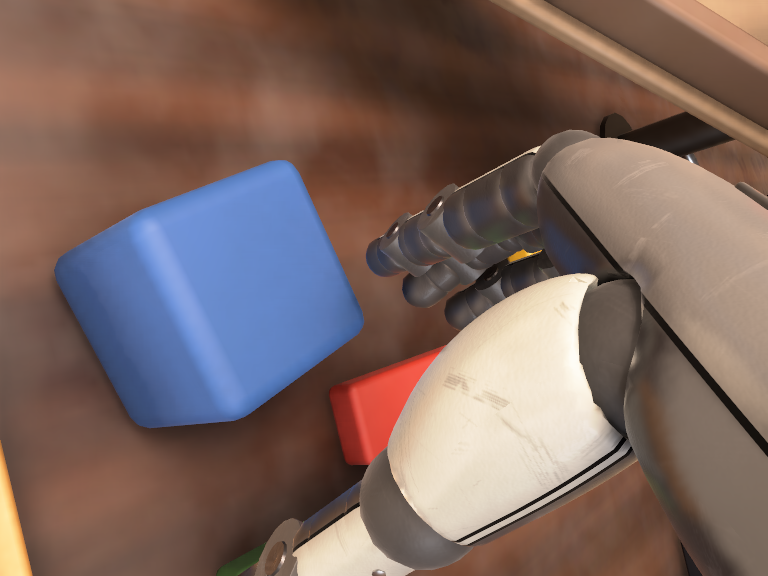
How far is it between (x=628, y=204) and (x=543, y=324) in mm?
21

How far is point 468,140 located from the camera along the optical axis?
34.6 cm

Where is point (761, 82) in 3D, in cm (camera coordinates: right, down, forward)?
(13.9, -7.6, 24.7)

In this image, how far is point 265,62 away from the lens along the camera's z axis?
0.256 metres

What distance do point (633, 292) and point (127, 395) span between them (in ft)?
0.488

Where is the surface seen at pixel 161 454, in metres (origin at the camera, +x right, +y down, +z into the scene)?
(-0.066, 0.049, 0.198)

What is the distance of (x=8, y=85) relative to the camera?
0.187 metres

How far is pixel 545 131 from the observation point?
408mm

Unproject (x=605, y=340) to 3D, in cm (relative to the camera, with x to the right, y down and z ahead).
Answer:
(2.5, 0.6, 7.4)

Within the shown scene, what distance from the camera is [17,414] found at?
17.3cm

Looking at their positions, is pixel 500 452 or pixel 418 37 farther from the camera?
pixel 418 37

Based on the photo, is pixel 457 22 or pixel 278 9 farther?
pixel 457 22

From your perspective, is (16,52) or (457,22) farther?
(457,22)

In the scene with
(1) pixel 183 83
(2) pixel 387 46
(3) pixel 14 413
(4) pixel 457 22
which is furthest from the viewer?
(4) pixel 457 22

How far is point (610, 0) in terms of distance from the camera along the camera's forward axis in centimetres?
23.0

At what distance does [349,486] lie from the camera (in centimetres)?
24.7

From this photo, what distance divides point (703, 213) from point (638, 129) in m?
0.418

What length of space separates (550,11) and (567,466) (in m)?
0.203

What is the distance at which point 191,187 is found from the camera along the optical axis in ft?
0.730

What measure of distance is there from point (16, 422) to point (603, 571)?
0.309m

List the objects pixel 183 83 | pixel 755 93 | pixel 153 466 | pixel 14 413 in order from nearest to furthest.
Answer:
pixel 14 413, pixel 153 466, pixel 183 83, pixel 755 93

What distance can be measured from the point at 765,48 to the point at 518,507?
23.1cm

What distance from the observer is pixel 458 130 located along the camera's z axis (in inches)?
13.43
